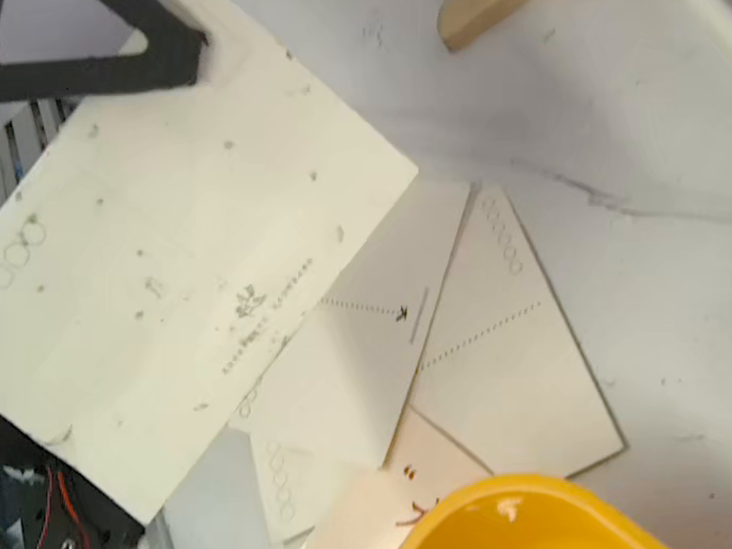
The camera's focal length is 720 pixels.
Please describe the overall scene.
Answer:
Several pale cards with printed circles and dotted lines lie overlapping on a whitish, marked surface, and a larger card appears above them near a dark gripper part. A rounded yellow object is at the bottom, and part of a tan object is visible at the top. Dark equipment with red wires can be seen in the lower left corner.
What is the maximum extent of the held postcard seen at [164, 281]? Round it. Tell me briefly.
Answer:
The object referred to as the held postcard seen at [164, 281] is roughly 14 cm long.
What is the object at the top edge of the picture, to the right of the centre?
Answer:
A tan, wood-like piece with a rounded end
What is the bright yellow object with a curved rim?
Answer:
A yellow container, possibly a bowl
